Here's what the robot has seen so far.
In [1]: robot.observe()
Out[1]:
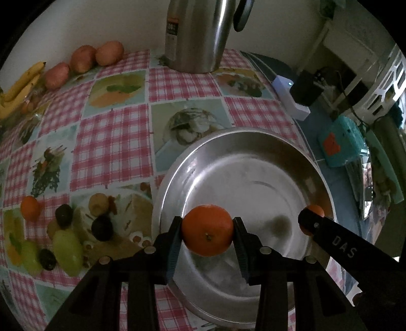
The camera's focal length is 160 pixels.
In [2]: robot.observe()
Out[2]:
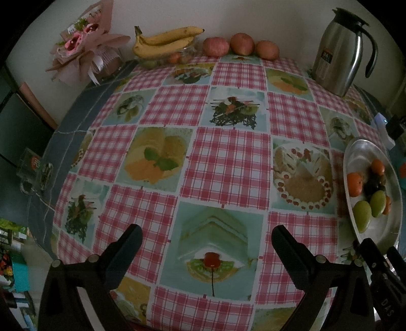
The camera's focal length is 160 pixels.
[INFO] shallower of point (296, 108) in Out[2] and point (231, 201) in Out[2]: Point (231, 201) in Out[2].
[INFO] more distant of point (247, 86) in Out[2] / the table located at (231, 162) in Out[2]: Point (247, 86) in Out[2].
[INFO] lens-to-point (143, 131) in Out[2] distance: 27.3 centimetres.
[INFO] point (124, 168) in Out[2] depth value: 24.7 centimetres.
